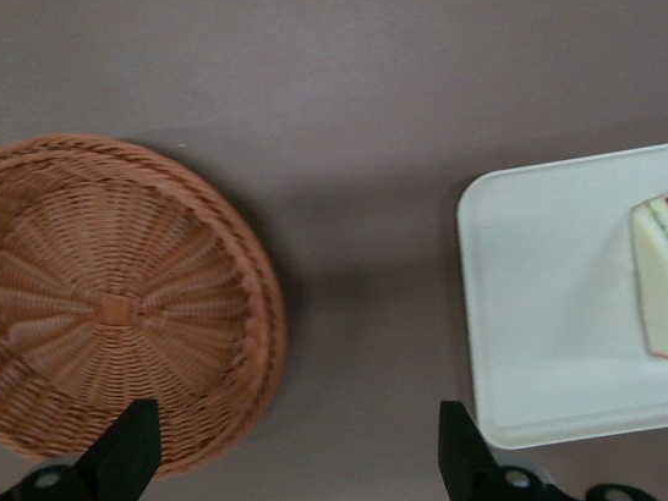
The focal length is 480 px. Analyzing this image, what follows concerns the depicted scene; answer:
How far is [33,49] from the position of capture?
0.37 metres

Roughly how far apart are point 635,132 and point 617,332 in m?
0.18

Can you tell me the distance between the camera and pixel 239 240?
342mm

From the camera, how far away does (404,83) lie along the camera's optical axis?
37.0cm

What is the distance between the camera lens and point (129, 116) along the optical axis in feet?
1.24

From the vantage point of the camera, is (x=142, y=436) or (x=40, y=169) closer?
(x=142, y=436)

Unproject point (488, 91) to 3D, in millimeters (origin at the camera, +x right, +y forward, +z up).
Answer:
(121, 371, 125)

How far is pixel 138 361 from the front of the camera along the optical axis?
0.42 metres

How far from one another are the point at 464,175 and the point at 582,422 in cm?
26.7

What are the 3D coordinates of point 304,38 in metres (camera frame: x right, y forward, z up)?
(-0.023, 0.363, 0.162)

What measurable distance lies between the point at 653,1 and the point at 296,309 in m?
0.37

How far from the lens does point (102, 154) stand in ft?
1.08

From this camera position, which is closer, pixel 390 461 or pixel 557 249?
pixel 557 249

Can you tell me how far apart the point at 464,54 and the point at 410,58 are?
0.136ft

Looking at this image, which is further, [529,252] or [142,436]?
[529,252]

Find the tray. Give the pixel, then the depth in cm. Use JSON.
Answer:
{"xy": [543, 323], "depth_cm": 42.1}

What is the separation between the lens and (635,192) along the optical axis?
1.279 ft

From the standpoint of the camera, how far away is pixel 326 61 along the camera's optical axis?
367 millimetres
